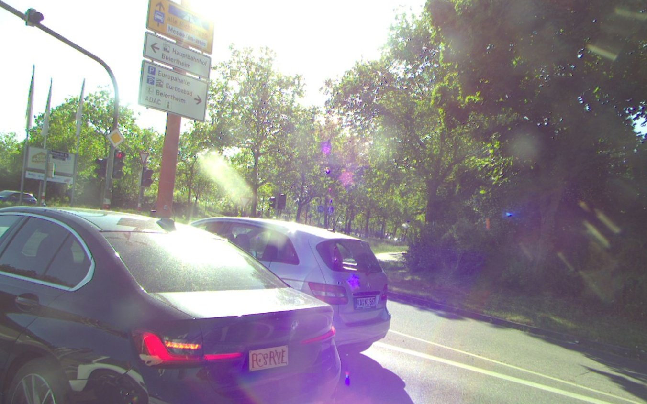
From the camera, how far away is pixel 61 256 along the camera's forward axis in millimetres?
2917

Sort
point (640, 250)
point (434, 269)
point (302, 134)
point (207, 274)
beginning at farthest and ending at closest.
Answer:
point (302, 134), point (434, 269), point (640, 250), point (207, 274)

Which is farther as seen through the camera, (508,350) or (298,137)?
(298,137)

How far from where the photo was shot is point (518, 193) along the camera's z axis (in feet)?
41.8

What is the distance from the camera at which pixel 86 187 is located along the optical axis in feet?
248

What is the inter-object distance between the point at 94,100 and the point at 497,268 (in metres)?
37.3

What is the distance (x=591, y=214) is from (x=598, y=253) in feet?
14.2

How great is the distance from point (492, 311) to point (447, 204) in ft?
71.3

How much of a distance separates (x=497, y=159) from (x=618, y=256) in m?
4.28

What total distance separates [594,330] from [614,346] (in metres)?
1.00

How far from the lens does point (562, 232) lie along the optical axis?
1571 centimetres

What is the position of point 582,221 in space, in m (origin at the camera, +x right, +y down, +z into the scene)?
(9.00, 0.67, 16.22)

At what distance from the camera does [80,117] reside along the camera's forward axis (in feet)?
117

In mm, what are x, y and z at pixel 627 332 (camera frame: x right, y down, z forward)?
(6983, 2882, 10558)

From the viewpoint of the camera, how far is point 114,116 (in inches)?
1554

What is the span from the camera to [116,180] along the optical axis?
13.8m

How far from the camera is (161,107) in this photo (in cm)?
1312

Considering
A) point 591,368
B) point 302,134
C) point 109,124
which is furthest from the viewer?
point 109,124

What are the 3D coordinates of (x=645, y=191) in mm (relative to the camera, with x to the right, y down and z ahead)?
(10041, -327, 14602)

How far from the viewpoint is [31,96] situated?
112 ft

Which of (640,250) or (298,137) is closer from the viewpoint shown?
(640,250)

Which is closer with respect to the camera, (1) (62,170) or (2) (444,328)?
(2) (444,328)

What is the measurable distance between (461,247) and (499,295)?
7.84ft
